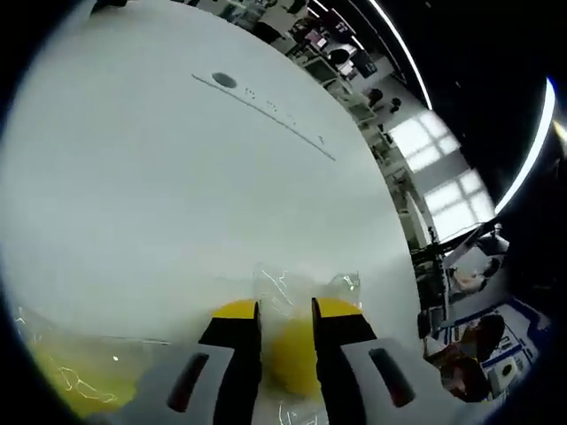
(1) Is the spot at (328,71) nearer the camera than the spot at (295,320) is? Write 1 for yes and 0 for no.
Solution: 0
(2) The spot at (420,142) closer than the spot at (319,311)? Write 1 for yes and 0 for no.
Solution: 0
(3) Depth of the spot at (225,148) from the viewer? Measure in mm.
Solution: 164 millimetres
